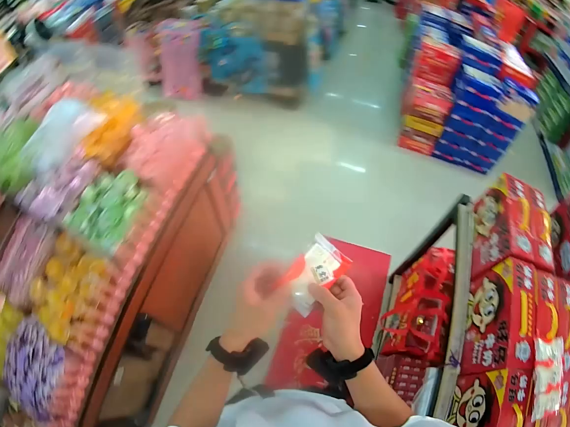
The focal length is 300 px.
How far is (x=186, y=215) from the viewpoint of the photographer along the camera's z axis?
3.657 ft

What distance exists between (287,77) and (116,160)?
1404mm

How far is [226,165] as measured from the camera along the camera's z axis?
139.2 cm

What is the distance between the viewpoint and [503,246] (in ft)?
2.100

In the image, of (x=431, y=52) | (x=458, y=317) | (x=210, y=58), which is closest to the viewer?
(x=458, y=317)

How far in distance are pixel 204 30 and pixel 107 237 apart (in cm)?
171.2

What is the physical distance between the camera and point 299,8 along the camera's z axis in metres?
1.647

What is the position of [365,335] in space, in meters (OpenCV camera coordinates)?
(0.421, 0.636, 1.450)

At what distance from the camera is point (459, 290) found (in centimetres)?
76.4

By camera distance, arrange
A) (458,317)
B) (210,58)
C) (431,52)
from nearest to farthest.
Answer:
1. (458,317)
2. (431,52)
3. (210,58)

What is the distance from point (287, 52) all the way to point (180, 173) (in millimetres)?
1305

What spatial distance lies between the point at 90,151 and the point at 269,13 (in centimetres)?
139.5

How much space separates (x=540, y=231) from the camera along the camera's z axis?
0.620 m

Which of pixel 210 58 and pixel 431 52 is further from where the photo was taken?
pixel 210 58

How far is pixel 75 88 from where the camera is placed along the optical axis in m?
0.969

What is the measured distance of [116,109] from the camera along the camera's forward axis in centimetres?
95.2

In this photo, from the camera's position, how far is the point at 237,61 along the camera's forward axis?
192.9 centimetres

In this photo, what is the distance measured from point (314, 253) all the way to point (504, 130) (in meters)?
1.948

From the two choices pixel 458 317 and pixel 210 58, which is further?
pixel 210 58

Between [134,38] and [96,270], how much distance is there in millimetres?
2194

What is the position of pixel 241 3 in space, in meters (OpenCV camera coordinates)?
(-0.283, -1.366, 1.614)

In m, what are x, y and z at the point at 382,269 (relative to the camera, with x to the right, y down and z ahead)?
(0.534, 0.306, 1.587)
